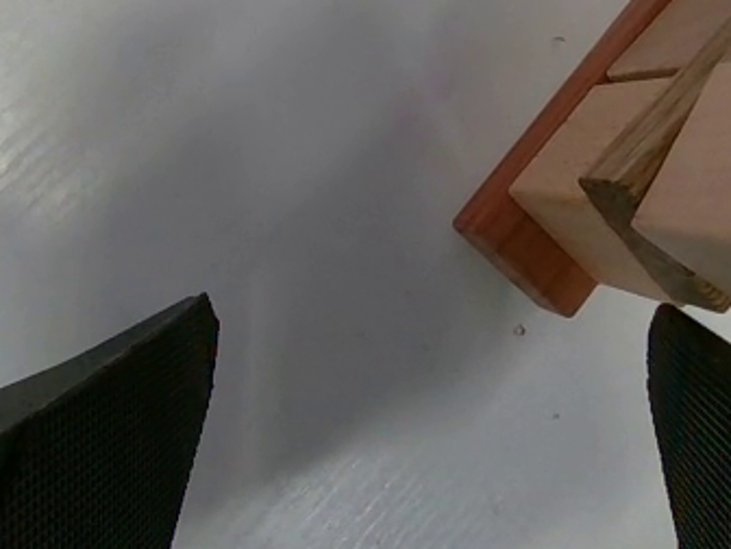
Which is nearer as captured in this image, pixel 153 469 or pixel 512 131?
pixel 153 469

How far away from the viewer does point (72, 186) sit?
160 mm

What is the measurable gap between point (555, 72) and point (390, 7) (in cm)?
4.0

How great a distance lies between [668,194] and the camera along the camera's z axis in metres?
0.117

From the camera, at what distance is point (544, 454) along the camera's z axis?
0.194 meters

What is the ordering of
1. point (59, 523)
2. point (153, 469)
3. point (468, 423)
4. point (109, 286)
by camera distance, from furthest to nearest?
1. point (468, 423)
2. point (109, 286)
3. point (153, 469)
4. point (59, 523)

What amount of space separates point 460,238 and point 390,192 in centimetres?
1.8

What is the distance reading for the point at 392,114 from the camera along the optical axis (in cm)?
17.3

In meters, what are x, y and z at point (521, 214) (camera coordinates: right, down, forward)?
(0.031, -0.012, 0.168)

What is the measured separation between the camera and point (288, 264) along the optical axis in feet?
0.564

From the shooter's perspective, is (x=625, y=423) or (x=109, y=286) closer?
(x=109, y=286)

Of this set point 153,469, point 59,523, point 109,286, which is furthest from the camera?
point 109,286

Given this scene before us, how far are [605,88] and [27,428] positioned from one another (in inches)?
4.71

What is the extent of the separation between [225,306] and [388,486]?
5.3cm

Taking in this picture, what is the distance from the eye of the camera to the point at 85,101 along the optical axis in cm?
15.8

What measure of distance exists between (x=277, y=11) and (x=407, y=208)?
0.047 m

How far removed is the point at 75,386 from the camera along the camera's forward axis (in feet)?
0.347

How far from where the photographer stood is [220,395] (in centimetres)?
17.2

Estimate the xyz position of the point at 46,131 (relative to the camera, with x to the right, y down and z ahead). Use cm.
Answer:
(-5.6, -2.6, 15.7)

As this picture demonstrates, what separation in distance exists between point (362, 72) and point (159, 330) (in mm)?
69

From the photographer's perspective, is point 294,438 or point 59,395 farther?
point 294,438

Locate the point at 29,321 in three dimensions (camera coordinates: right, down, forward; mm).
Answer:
(-60, 8, 161)

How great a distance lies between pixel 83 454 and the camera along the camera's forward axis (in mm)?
105
